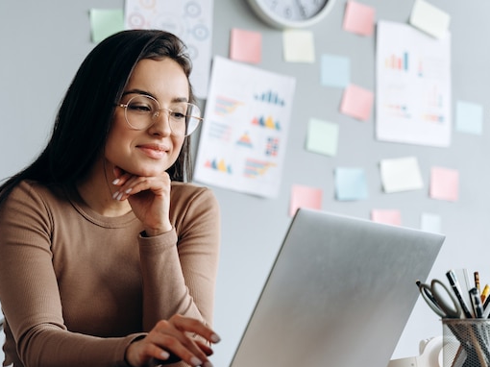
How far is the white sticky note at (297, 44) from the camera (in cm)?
244.1
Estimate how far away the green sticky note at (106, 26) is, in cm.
223.2
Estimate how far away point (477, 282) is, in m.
1.157
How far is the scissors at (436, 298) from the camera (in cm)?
106.6
